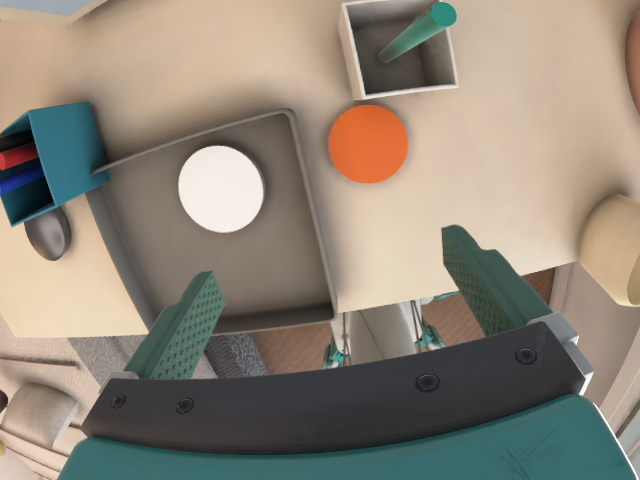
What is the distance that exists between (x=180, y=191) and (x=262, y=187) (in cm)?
8.6

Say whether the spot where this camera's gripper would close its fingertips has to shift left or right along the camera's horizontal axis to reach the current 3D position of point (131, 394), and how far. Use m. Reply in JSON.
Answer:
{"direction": "left", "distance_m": 0.050}

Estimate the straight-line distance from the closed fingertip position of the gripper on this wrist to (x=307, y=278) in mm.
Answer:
204

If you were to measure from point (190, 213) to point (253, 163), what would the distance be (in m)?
0.085

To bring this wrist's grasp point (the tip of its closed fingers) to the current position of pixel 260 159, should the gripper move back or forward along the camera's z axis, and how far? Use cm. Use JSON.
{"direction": "forward", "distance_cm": 14.8}

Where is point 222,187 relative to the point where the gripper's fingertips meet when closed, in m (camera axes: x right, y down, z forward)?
(-0.097, -0.064, 0.149)

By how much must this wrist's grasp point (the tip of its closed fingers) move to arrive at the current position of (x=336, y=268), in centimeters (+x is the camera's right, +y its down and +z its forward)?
(1.5, 1.8, 20.5)

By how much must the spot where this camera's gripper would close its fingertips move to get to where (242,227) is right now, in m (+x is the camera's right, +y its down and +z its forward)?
(-0.081, -0.026, 0.166)

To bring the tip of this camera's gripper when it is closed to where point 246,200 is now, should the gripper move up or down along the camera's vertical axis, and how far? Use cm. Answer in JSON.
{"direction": "up", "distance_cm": 5.1}

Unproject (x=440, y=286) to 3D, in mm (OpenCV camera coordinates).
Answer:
(143, 55, 364)

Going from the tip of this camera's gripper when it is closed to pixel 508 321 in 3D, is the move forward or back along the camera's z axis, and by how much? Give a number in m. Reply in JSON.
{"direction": "back", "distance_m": 0.073}

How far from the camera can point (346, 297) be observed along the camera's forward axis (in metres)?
0.373

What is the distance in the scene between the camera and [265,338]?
4.605 feet

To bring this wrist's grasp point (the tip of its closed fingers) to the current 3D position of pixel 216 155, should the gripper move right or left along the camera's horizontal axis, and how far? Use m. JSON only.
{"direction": "left", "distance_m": 0.101}

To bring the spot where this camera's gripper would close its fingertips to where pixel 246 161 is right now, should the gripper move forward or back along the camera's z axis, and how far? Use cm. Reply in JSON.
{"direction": "forward", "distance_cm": 13.8}

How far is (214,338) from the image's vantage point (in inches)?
40.44

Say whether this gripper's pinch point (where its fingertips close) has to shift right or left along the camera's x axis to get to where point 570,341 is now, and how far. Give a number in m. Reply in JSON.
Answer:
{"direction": "right", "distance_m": 0.061}

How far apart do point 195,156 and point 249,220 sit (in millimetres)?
83

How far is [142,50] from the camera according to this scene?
0.851ft

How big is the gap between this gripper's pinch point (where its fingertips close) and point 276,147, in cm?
18.0
